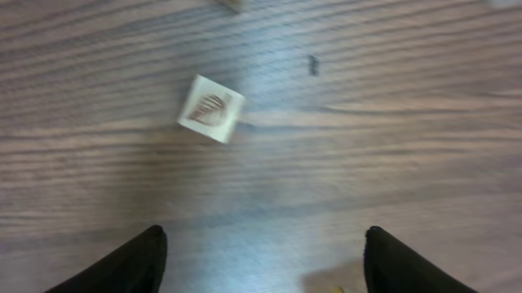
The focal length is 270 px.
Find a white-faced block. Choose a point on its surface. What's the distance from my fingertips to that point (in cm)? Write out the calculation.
Where the fingertips would meet: pixel (259, 240), depth ≈ 9.5 cm
White-faced block: pixel (214, 102), depth ≈ 15.1 cm
Forward = object depth - fingertip depth = 15.1 - 9.5 = 5.6 cm
Right of the fingertips ≈ -2.6 cm
Down from the fingertips ≈ -5.9 cm
Distance = √(forward² + right² + down²) = √(5.6² + (-2.6)² + (-5.9)²) = 8.5 cm
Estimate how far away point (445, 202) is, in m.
0.220
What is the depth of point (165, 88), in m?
0.174
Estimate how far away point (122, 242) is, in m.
0.187
